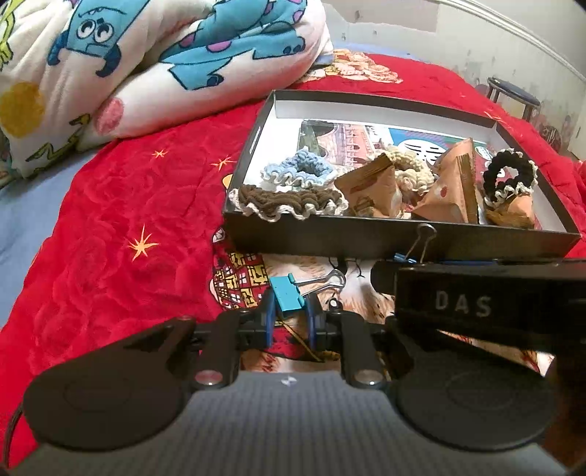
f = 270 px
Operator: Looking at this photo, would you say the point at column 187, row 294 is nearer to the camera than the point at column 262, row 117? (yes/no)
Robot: yes
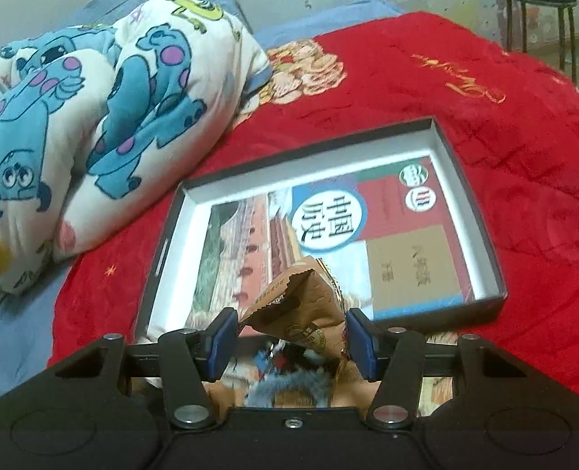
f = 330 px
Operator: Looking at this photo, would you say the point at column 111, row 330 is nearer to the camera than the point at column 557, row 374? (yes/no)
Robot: no
